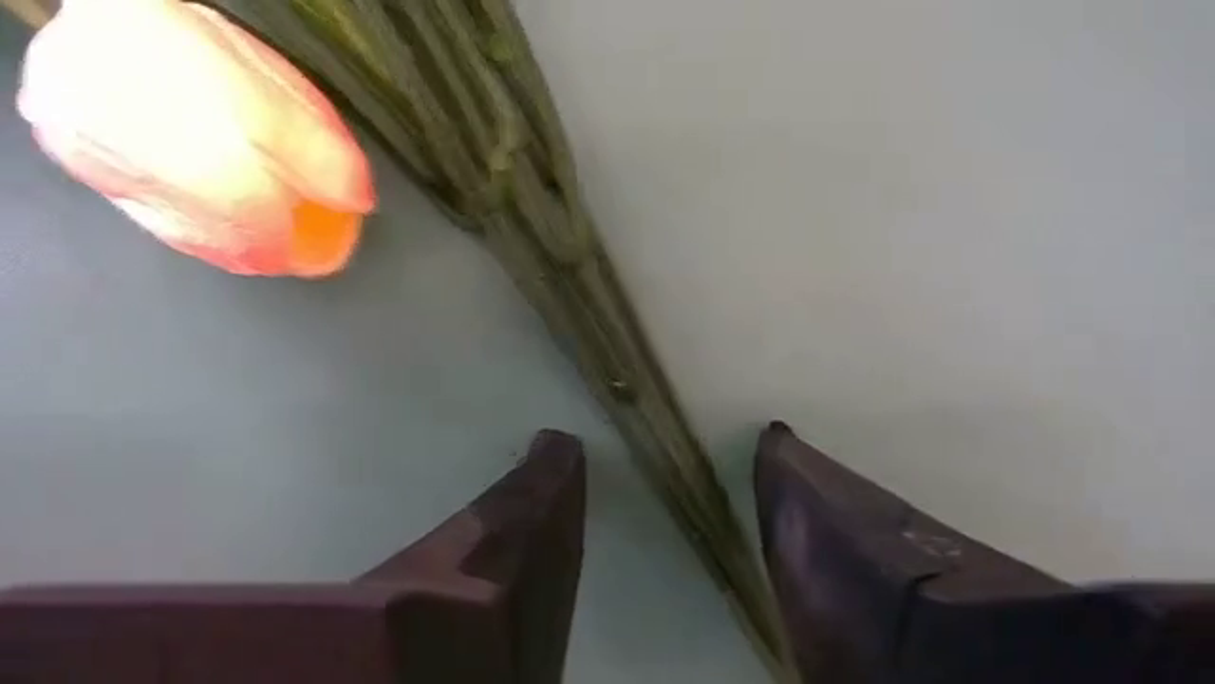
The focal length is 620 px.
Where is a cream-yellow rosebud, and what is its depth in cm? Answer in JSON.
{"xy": [190, 132], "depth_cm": 7.6}
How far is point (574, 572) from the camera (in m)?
0.091
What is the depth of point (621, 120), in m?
0.110
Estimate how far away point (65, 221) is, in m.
0.103
